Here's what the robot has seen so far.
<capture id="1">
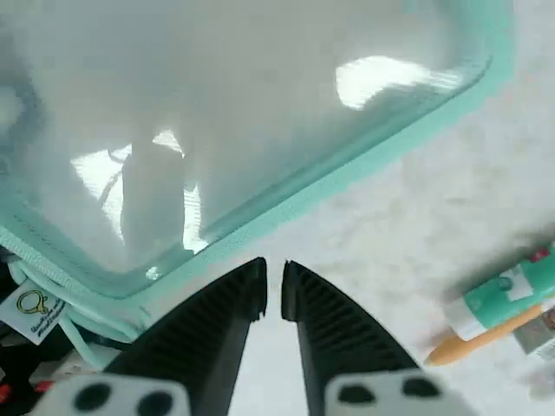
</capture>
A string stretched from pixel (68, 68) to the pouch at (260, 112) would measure 3.2 in.
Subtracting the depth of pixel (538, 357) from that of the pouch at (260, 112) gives -2.2 in.
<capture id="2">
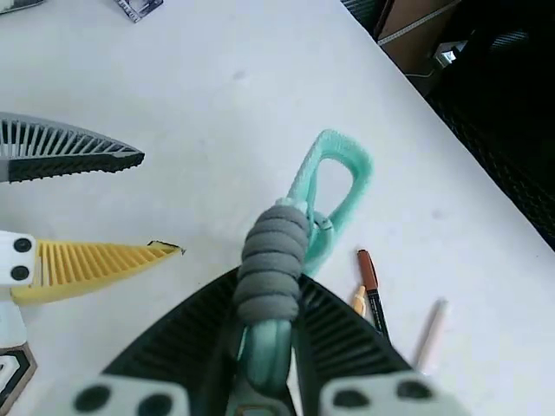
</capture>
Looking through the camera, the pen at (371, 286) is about 15.1 in away.
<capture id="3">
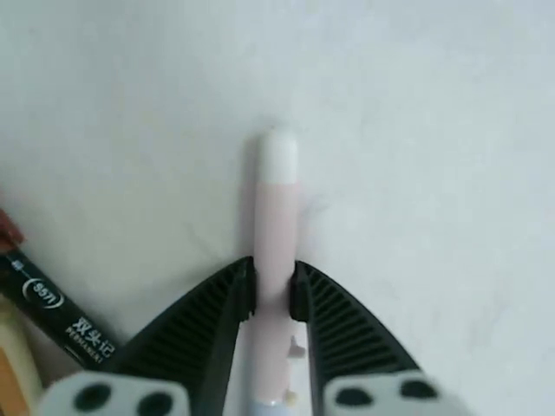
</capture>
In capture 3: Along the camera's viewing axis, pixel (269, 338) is 4.9 in out.
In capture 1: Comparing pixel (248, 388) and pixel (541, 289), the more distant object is pixel (248, 388).
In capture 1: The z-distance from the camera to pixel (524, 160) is 6.5 in.
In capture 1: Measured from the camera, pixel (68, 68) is 6.4 in away.
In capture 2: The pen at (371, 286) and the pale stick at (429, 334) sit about 2.9 in from each other.
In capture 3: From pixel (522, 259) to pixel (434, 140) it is 1.9 in.
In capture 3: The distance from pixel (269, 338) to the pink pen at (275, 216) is 1.5 in.
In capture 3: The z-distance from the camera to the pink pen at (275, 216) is 4.7 in.
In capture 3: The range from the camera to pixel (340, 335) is 3.7 in.
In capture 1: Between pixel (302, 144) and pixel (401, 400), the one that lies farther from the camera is pixel (302, 144).
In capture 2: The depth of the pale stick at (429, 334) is 15.2 in.
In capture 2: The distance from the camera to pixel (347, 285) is 15.2 in.
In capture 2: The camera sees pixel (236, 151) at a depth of 16.2 in.
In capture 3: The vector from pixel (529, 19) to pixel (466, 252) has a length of 2.8 in.
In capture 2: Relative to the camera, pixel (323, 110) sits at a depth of 18.2 in.
